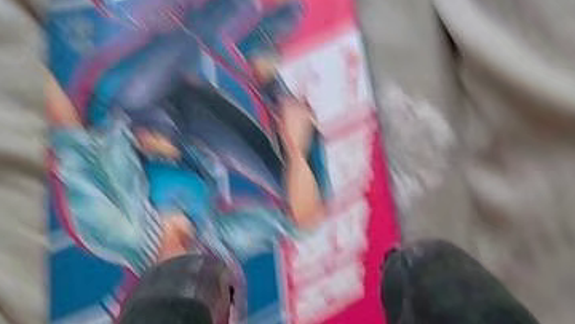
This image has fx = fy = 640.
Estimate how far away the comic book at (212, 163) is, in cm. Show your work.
Physical span ≈ 14.9 cm
Endpoints: (48, 163), (384, 163)
Span in pixels = 384 - 48 = 336 px
Depth = focal length * physical span / span in pixels = 640 * 14.9 / 336 = 28.4 cm
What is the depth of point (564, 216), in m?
0.224
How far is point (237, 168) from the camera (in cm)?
28.7
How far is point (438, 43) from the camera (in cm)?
30.8
